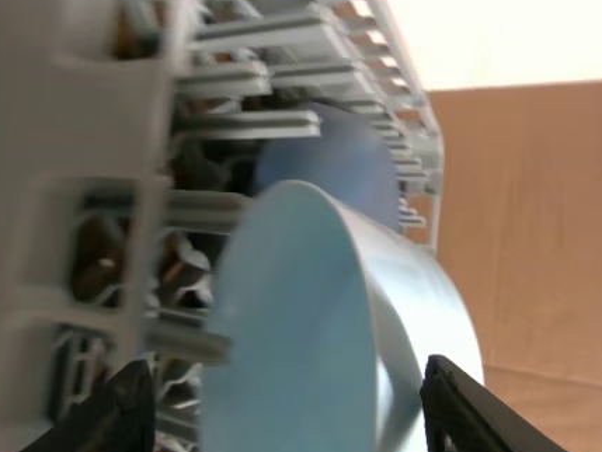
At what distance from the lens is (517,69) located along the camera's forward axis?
0.64 meters

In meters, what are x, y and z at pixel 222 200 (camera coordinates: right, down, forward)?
(-0.032, -0.011, 0.188)

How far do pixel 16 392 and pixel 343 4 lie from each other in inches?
11.26

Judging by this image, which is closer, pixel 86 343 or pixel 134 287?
pixel 134 287

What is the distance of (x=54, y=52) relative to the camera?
13.7 cm

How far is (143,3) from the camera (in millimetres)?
221

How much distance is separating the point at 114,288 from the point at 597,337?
1.982 feet

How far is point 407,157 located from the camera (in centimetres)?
57.0

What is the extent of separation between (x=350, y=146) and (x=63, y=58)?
0.566 ft

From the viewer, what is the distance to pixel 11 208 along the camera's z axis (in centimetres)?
13.4

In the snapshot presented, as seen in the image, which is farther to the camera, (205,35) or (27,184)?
(205,35)

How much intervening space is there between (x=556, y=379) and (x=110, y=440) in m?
0.67

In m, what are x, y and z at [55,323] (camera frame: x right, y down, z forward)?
(-0.073, 0.029, 0.134)

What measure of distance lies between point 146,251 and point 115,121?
0.04 metres

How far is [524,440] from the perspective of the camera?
6.1 cm

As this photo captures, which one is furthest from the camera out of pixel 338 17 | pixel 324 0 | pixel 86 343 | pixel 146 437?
pixel 338 17

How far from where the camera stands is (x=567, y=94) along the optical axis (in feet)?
2.11

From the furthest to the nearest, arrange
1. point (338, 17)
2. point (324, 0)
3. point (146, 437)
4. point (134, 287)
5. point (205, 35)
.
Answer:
point (338, 17), point (324, 0), point (205, 35), point (134, 287), point (146, 437)

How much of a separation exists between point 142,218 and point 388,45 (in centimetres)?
27.5

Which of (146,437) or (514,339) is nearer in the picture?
(146,437)

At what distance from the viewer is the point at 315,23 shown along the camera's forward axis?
0.753 ft

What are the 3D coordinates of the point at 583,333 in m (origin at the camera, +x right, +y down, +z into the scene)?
(0.365, 0.139, 0.591)

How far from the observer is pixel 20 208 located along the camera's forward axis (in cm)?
13.3
